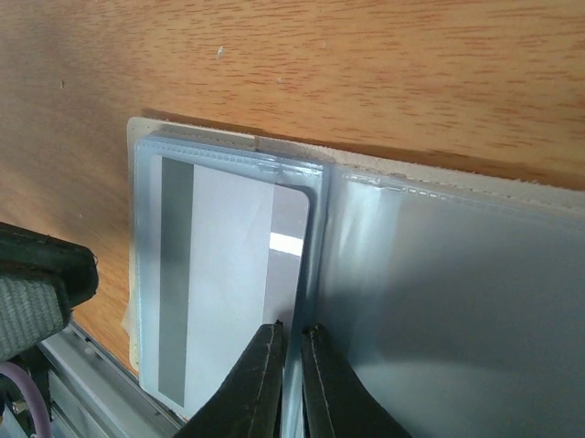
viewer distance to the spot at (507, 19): 6.3 centimeters
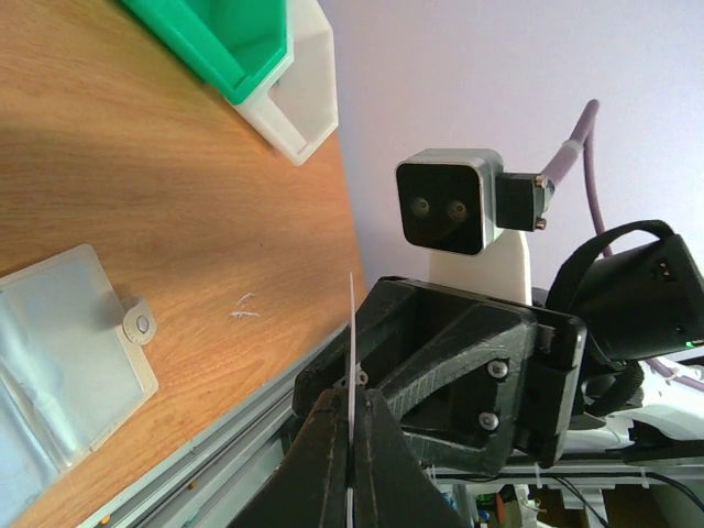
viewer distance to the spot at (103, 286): 25.7 centimeters
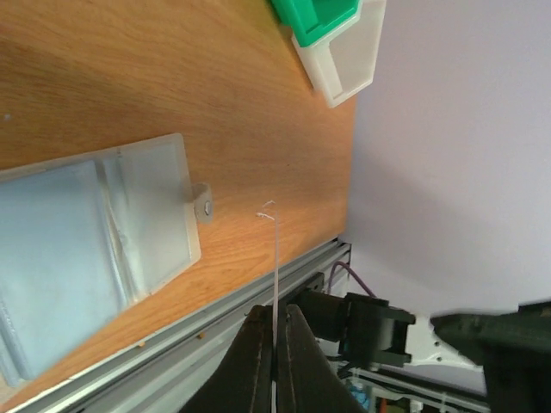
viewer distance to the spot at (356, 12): 35.4 centimeters
